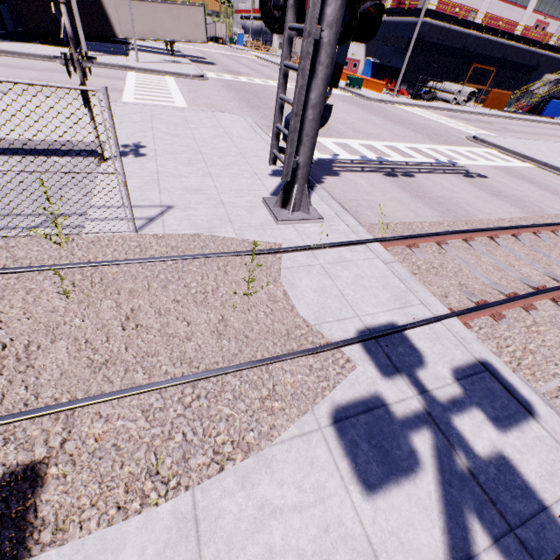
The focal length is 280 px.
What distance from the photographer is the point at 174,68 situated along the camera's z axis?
854 inches

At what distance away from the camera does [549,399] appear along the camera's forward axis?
3795 millimetres

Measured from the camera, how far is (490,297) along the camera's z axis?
17.0 feet

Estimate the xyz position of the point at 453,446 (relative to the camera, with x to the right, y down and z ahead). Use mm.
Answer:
(1783, 1712, 2875)

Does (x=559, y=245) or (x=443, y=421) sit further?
(x=559, y=245)

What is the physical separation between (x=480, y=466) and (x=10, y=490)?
405cm

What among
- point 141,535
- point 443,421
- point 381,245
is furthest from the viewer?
point 381,245

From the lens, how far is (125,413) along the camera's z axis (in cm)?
256

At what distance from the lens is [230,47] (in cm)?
6662

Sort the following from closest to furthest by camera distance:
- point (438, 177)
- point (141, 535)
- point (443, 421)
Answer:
point (141, 535)
point (443, 421)
point (438, 177)

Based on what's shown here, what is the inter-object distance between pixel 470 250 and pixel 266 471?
256 inches

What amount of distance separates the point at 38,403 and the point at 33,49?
88.5 ft

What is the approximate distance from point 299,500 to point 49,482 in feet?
6.46

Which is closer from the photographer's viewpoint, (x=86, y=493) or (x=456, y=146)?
(x=86, y=493)

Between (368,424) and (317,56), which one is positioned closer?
(368,424)

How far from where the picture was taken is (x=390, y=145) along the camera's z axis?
45.5 feet

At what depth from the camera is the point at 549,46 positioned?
126 ft

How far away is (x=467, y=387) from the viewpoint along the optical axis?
345 centimetres

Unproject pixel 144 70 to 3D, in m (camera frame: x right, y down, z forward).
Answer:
(-9.52, -14.76, 19.72)

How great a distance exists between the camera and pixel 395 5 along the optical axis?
123 feet

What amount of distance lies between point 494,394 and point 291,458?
268 cm

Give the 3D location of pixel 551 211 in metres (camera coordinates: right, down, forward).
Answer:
(9.57, -2.42, 9.87)

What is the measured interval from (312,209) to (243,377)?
4388mm
